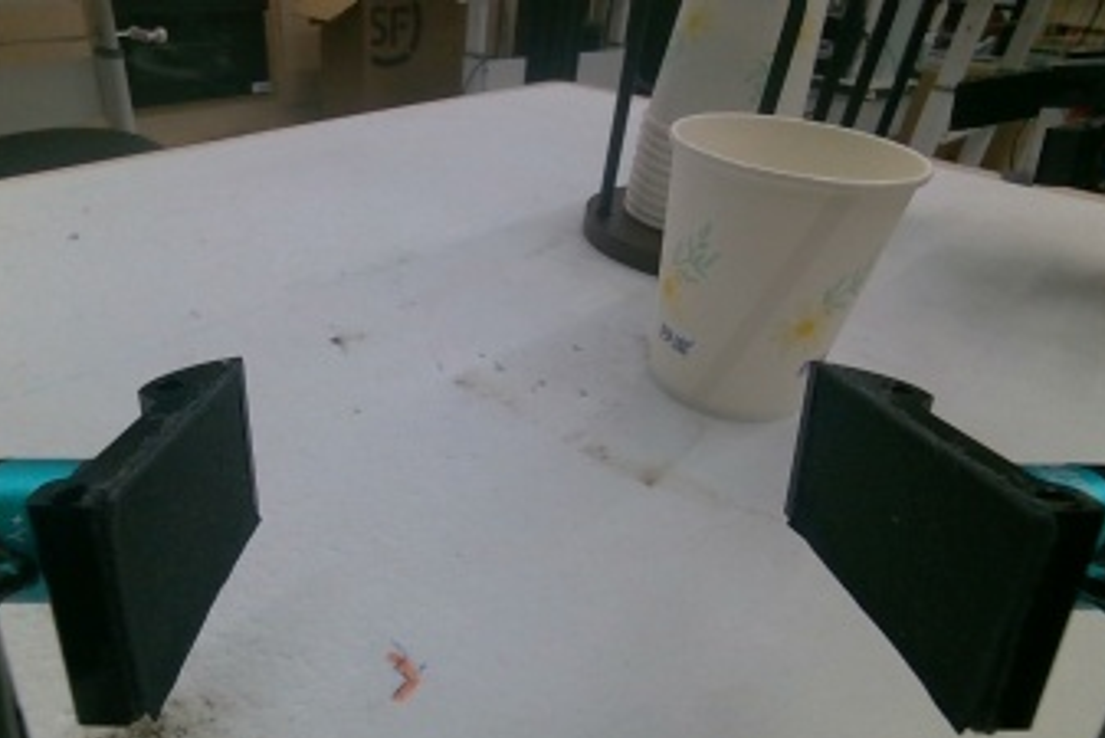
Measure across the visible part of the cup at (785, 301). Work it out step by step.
True span ~ 10.0 cm
Opposite edges: (773, 416), (804, 123)
Apparent span = sqrt((804 - 773)**2 + (416 - 123)**2) = 295 px
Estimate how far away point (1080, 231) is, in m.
0.429
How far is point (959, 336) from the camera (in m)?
0.289
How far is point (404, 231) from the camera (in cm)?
34.8
